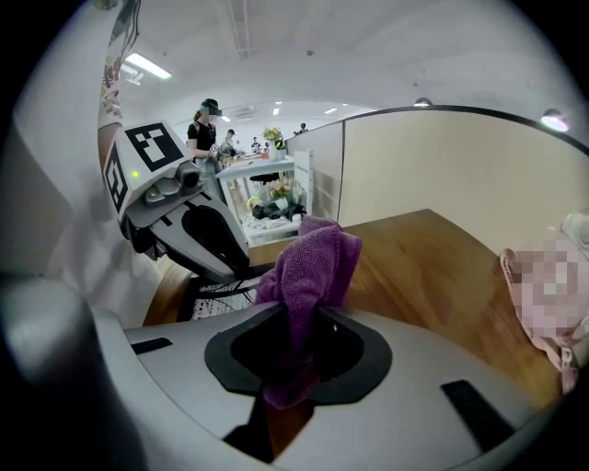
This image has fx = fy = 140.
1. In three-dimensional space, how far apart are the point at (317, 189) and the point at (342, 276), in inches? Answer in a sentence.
As the crow flies, the point at (317, 189) to the point at (342, 276) is 43.8 in.
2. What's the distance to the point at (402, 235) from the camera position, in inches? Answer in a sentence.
The point at (402, 235) lies at roughly 8.6 in from the camera.
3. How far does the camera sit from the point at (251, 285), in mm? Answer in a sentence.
The distance from the camera to the point at (251, 285) is 148 mm.
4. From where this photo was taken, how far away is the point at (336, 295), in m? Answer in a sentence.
The distance between the lens and the point at (336, 295) is 0.108 m.
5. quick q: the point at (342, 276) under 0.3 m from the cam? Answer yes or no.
yes
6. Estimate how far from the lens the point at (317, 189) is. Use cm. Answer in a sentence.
Measured from the camera, the point at (317, 189) is 113.7 cm away.
